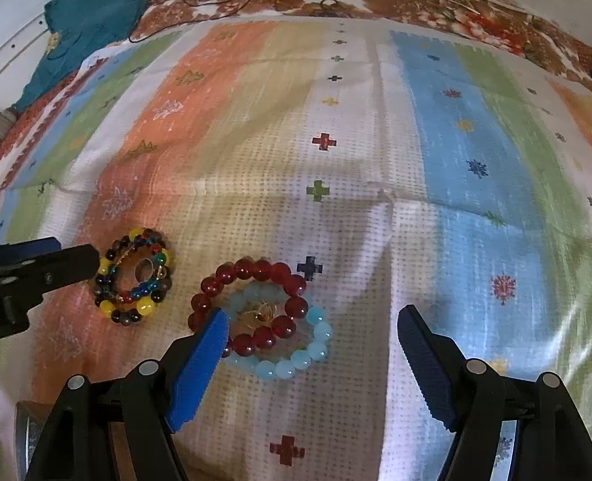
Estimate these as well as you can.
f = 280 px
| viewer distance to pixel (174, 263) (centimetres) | 19.3 |
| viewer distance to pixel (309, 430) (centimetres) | 13.3 |
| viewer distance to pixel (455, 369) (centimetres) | 7.0 |
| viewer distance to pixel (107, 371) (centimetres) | 15.6 |
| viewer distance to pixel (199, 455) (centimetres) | 12.9 |
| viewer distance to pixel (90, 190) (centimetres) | 23.6 |
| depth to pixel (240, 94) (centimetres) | 27.9 |
